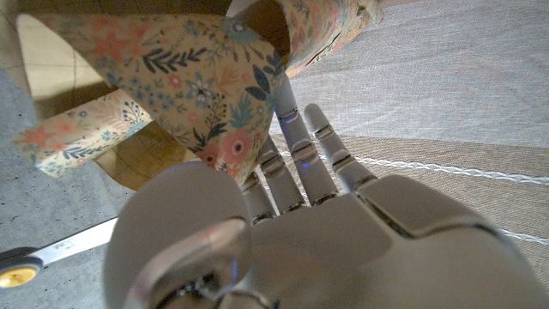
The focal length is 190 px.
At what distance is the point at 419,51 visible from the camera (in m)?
0.354

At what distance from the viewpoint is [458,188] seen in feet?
1.279

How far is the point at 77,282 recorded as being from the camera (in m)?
0.718

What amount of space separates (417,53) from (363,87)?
0.327 ft

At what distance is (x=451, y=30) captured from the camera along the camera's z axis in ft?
1.082

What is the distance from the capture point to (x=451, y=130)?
1.204 feet

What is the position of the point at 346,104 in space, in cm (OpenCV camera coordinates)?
(17.0, -11.4, 43.1)

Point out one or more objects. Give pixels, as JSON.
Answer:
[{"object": "blade", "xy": [63, 249]}]

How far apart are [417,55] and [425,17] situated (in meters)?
0.055

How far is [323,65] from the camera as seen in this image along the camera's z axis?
0.427 meters

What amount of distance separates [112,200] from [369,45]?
1.011m

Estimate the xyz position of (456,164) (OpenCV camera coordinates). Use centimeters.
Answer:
(36.9, 0.9, 37.9)

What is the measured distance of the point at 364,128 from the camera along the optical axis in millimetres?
431

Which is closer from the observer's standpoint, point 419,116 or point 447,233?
point 447,233

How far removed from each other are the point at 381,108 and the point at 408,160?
119 mm

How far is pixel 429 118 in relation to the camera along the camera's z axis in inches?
14.83

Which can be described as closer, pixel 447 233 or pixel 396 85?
pixel 447 233

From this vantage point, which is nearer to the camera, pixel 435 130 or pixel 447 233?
pixel 447 233
